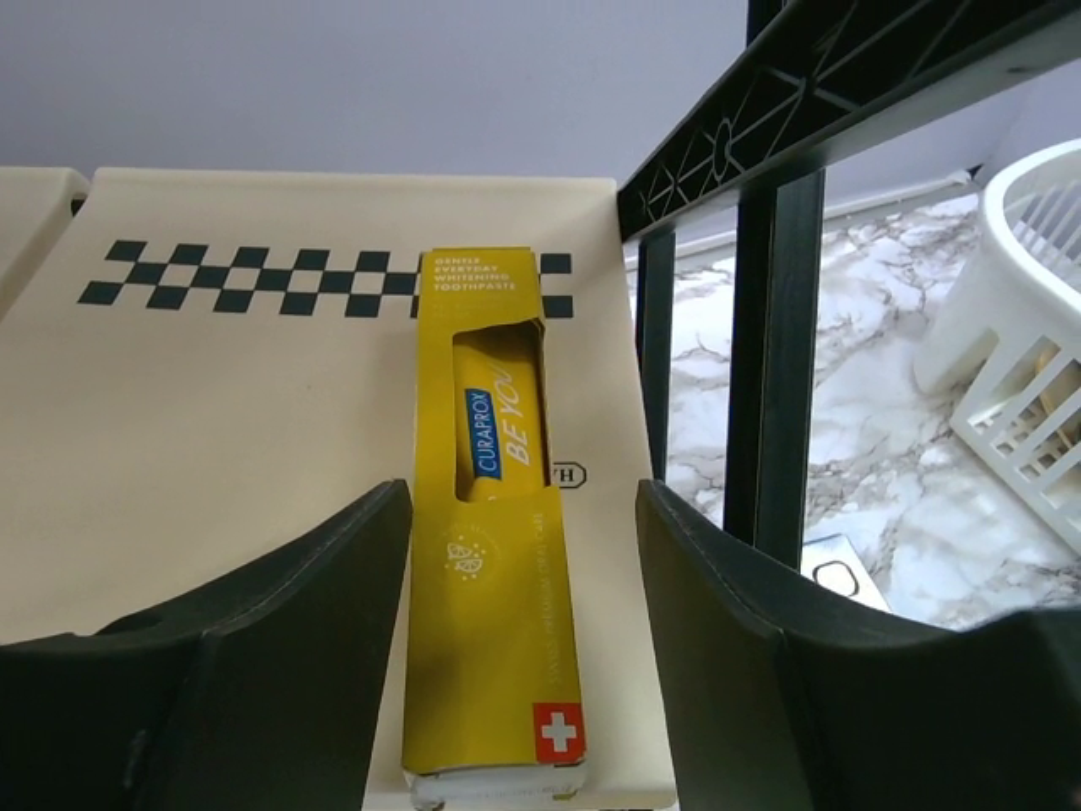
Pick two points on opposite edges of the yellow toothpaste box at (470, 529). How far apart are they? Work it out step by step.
Actual span ≈ 3.5 cm
Endpoints: (412, 529), (561, 529)
Span in pixels = 561 - 412 = 149 px
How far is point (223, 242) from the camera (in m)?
0.266
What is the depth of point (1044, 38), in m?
0.072
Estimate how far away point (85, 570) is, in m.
0.178
